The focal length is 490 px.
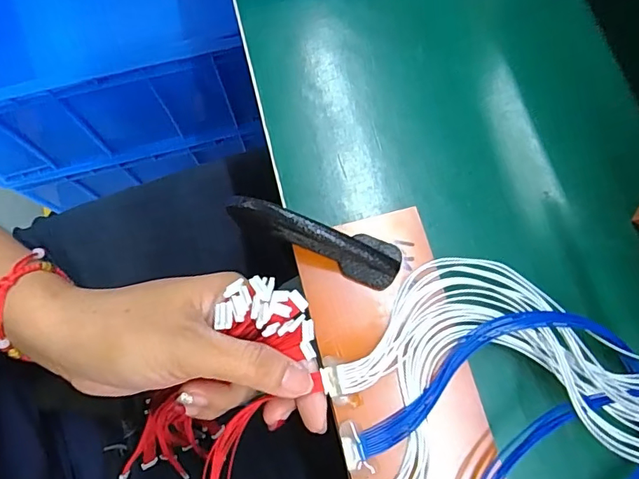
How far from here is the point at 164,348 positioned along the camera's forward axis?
22.1cm

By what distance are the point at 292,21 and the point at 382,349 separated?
20.9 centimetres

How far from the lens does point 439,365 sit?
249 millimetres

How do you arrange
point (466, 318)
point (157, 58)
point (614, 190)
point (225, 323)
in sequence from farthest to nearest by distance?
point (157, 58) > point (614, 190) > point (466, 318) > point (225, 323)

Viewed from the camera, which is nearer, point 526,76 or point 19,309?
point 19,309

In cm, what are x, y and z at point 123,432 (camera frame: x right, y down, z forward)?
(-14.1, 13.9, 35.4)

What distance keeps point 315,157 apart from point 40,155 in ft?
2.218

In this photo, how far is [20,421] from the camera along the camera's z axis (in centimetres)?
26.8

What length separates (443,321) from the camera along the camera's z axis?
10.05 inches

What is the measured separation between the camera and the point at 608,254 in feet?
0.900

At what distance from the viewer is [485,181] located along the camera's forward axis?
28.9cm

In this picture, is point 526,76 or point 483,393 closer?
point 483,393

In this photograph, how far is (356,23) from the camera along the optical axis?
313mm

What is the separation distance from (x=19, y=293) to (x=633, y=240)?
1.070ft

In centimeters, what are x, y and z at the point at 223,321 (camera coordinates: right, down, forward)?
(-4.5, 3.8, 23.0)

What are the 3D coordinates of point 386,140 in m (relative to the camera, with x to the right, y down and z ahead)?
(0.040, -0.060, 0.296)

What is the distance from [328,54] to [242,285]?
159 mm

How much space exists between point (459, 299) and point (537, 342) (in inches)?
1.69

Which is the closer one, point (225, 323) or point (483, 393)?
point (225, 323)

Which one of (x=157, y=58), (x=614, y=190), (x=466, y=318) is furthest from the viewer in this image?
(x=157, y=58)

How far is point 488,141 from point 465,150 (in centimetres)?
1.6

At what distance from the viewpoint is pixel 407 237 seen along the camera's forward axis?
0.880 feet

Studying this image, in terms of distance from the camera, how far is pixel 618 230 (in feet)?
0.912
